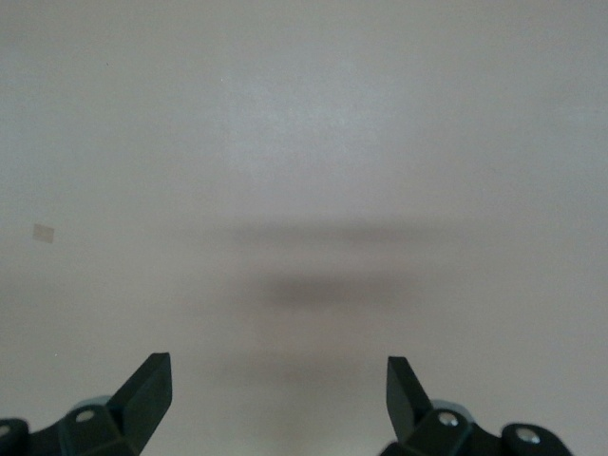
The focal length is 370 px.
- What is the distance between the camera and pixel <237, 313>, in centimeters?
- I'd say 55.3 cm.
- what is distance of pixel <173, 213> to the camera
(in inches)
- The camera is 20.8 in from pixel <173, 213>.
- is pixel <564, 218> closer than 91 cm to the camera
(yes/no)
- Yes.
